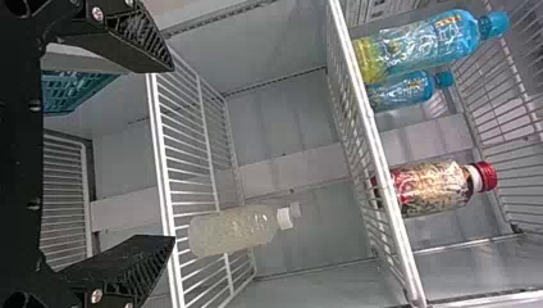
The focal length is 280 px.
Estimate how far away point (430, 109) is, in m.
0.67
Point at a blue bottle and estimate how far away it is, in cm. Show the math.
Position in the image: (418, 46)
Edge pixels: (427, 20), (440, 64)
Apparent size = √((440 - 427)² + (64 - 20)²) = 46 px
Actual size ≈ 6.0 cm
Depth = focal length × actual size / apparent size = 280 × 6.0 / 46 = 36.5 cm
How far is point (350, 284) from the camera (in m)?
0.46
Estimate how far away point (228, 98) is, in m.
0.75
